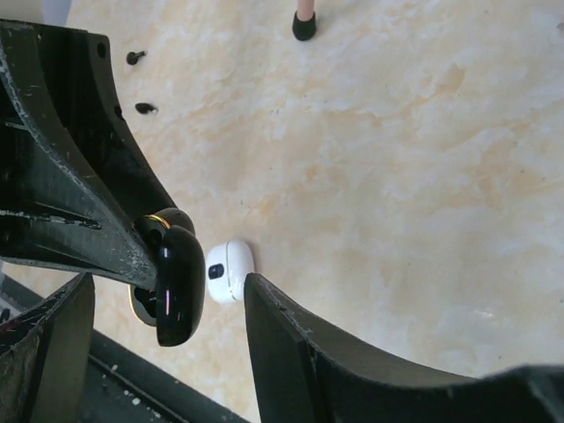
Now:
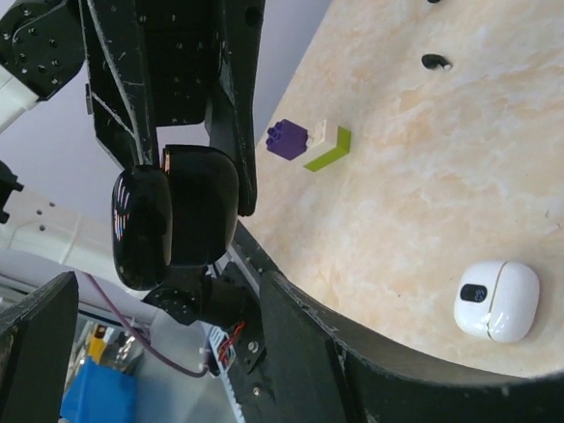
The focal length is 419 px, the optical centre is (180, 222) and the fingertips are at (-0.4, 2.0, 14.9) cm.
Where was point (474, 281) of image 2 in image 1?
[214, 262]
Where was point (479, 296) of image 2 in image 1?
[220, 272]
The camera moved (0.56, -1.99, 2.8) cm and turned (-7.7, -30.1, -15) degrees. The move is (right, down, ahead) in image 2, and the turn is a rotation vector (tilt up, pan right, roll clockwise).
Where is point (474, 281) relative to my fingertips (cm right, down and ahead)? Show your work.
Match in image 1: (214, 262)
Lens distortion: small
Corrected for the turn = (214, 262) rotated by (7.7, 30.1, 15) degrees = (460, 249)
Disparity in y = 249 − 281 = -32 px
Pixels from centre = 249 − 222 = 27 px
Depth = (focal length × move down − pixels from centre × move ahead) ÷ disparity = (419 × (-1.99) − 27 × 2.8) ÷ (-32) = (-833.81 − 75.6) ÷ (-32) = -909.41 ÷ (-32) = 28.4 cm
Right of the camera ≈ 20.2 cm
Down from the camera ≈ 4.1 cm
From the fingertips = (right, down, depth) − fingertips = (20.2, 4.1, 28.4) − (-0.4, 2.0, 14.9) = (20.6, 2.1, 13.5) cm
Is that point where the fingertips would close? no
